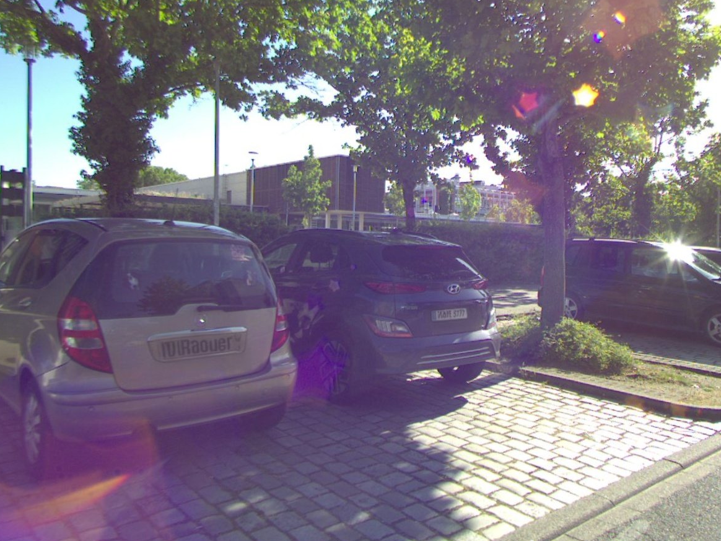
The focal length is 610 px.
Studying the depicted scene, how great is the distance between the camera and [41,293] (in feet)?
13.2

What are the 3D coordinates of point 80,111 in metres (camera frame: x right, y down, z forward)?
(-5.68, -3.10, 12.45)

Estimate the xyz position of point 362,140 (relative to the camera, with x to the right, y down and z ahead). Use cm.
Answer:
(4, -357, 1732)

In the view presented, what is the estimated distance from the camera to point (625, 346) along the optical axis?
8921 millimetres

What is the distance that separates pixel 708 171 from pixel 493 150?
1204 centimetres

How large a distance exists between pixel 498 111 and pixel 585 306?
14.7 feet

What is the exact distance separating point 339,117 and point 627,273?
10147 mm

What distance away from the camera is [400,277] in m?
5.40

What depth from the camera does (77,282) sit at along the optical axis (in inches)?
147

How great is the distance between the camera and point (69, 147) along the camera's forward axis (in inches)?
494

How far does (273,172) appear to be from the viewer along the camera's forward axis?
60.7 m

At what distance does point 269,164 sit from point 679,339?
54.6 m

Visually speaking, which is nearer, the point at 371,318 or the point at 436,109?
the point at 371,318

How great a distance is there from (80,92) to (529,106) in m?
9.18

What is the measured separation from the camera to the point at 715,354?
8.38m

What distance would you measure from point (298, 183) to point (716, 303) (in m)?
29.1

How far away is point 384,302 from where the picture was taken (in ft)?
17.4

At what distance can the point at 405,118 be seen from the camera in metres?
17.5

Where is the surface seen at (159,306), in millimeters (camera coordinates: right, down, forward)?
(-1242, 212, 3837)

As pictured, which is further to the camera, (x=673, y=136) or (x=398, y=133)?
(x=673, y=136)

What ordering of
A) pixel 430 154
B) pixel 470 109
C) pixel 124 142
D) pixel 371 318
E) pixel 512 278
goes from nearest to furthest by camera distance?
pixel 371 318 → pixel 470 109 → pixel 124 142 → pixel 430 154 → pixel 512 278

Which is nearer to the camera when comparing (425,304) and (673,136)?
(425,304)

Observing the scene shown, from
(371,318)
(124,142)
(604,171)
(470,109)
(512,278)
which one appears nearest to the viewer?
(371,318)
